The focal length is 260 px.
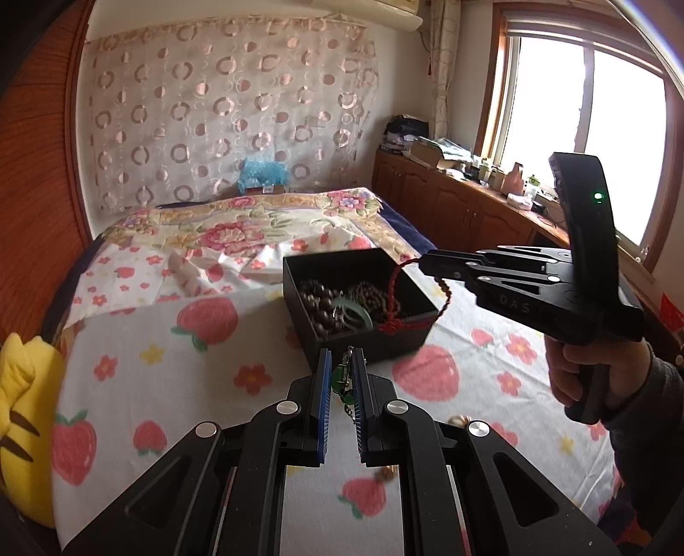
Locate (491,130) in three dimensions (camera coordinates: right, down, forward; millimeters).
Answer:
(1124, -1204, 1470)

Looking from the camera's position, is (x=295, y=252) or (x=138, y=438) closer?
(x=138, y=438)

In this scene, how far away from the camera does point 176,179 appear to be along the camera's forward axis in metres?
1.538

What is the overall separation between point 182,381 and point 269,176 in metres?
1.890

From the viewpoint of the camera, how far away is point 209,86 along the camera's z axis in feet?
4.028

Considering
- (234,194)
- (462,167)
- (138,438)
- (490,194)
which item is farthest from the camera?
(234,194)

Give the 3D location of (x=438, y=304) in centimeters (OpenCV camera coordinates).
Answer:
(13.5, 1.9, 34.8)

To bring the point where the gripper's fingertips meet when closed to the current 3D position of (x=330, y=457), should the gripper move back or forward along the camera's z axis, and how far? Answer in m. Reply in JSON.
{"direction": "forward", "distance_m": 0.047}

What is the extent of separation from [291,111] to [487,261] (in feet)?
6.560

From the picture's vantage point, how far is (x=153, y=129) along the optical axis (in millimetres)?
1224

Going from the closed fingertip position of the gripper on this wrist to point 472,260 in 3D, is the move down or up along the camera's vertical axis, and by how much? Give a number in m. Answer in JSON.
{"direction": "up", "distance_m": 0.057}

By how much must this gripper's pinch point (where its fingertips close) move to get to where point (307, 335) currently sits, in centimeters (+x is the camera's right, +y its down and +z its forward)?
(-3.0, 0.5, 9.9)

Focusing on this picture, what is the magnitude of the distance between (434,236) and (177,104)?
2.054 meters

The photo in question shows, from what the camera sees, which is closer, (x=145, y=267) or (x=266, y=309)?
(x=266, y=309)

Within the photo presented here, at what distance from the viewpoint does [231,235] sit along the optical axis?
0.990 meters

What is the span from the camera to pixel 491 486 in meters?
0.040

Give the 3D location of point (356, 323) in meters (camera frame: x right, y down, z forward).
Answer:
(0.015, 0.033, 0.272)

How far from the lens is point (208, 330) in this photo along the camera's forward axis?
0.854ft

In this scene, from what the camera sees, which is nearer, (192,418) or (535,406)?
(192,418)

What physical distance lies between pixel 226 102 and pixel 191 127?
1.009 feet

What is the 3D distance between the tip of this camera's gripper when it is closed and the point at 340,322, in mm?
132

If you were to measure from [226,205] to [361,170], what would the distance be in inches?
53.33

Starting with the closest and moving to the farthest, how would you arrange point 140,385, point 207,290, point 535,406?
point 140,385 → point 535,406 → point 207,290

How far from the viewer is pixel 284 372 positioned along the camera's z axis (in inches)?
9.32

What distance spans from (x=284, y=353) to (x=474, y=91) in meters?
2.241

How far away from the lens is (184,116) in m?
1.285

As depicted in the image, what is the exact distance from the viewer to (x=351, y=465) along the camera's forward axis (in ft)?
0.570
